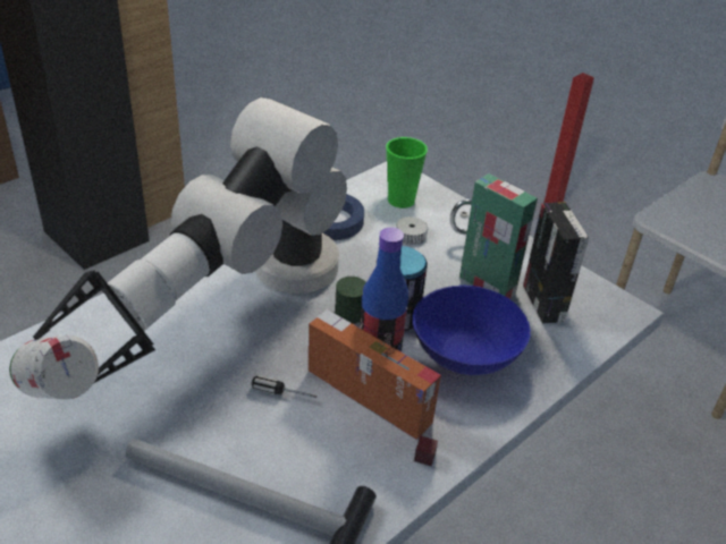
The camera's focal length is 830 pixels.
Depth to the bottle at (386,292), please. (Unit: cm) 105.9 cm
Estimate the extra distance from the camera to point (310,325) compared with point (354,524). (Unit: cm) 15.8 cm
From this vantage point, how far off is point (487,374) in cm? 117.3 cm
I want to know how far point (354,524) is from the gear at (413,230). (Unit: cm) 58.5 cm
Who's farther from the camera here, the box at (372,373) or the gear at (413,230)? the gear
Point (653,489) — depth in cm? 211.2 cm
